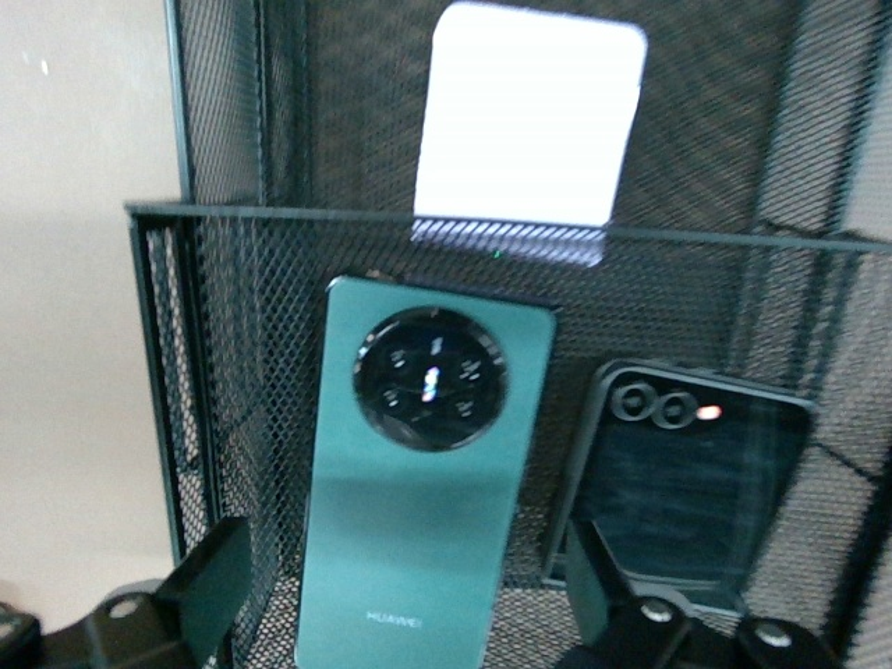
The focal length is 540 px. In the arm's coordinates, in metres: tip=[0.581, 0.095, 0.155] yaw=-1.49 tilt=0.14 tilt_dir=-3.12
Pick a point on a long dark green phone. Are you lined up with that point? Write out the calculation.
Long dark green phone: pixel (425, 475)
Going straight down, the gripper lands at: (416, 505)
Gap right in the image: about 0.003 m
Gap up in the image: about 0.011 m
Image right, in the arm's axes = (cos(yaw), sin(yaw)) = (cos(-1.49), sin(-1.49)) = (0.081, -0.997)
Image up, in the arm's axes = (-sin(yaw), cos(yaw)) = (0.997, 0.081)
Move = gap right * image right + gap up * image up = 0.003 * (0.081, -0.997) + 0.011 * (0.997, 0.081) = (0.011, -0.002) m
New position = tip + move = (0.581, 0.095) + (0.011, -0.002) = (0.592, 0.093) m
Distance to move = sqrt(0.011^2 + (-0.002)^2) = 0.011 m
Lined up (within 0.02 m)? 0.011 < 0.02, so yes
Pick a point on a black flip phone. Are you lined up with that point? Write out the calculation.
Black flip phone: pixel (690, 481)
Going straight down, the gripper lands at: (416, 505)
Gap right in the image: about 0.089 m
Gap up in the image: about 0.009 m
Image right, in the arm's axes = (cos(yaw), sin(yaw)) = (cos(-1.49), sin(-1.49)) = (0.081, -0.997)
Image up, in the arm's axes = (-sin(yaw), cos(yaw)) = (0.997, 0.081)
Move = gap right * image right + gap up * image up = 0.089 * (0.081, -0.997) + 0.009 * (0.997, 0.081) = (0.016, -0.088) m
New position = tip + move = (0.581, 0.095) + (0.016, -0.088) = (0.597, 0.007) m
Distance to move = sqrt(0.016^2 + (-0.088)^2) = 0.089 m
Lined up (within 0.02 m)? 0.089 >= 0.02, so no
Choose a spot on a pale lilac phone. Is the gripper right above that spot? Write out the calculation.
Pale lilac phone: pixel (530, 117)
Going straight down, the gripper lands at: (416, 505)
Gap right in the image: about 0.042 m
Gap up in the image: about 0.127 m
Image right, in the arm's axes = (cos(yaw), sin(yaw)) = (cos(-1.49), sin(-1.49)) = (0.081, -0.997)
Image up, in the arm's axes = (-sin(yaw), cos(yaw)) = (0.997, 0.081)
Move = gap right * image right + gap up * image up = 0.042 * (0.081, -0.997) + 0.127 * (0.997, 0.081) = (0.130, -0.032) m
New position = tip + move = (0.581, 0.095) + (0.130, -0.032) = (0.711, 0.063) m
Distance to move = sqrt(0.130^2 + (-0.032)^2) = 0.134 m
Lined up (within 0.02 m)? 0.134 >= 0.02, so no
